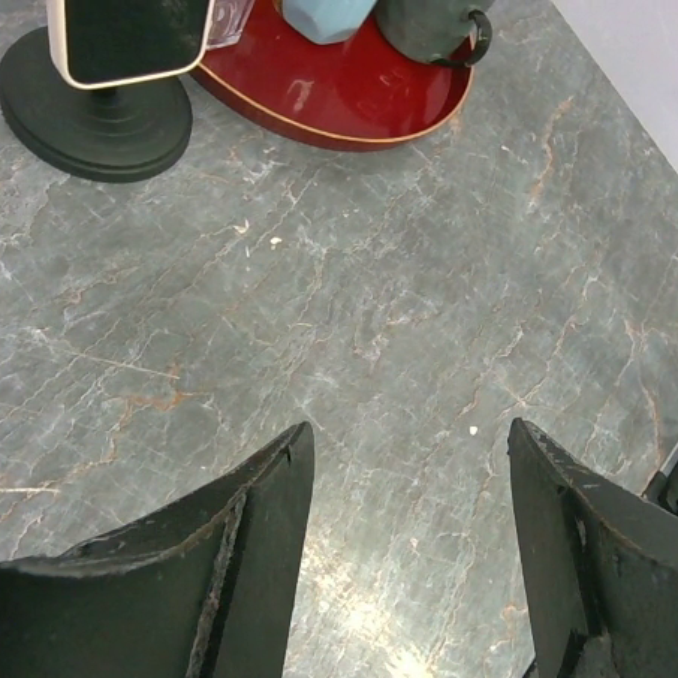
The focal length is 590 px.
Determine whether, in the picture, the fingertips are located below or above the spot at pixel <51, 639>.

above

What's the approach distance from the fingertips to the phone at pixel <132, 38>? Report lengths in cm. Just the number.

21.2

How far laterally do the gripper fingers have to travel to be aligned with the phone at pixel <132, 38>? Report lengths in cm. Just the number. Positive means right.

-13.2

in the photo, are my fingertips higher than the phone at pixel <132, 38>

no

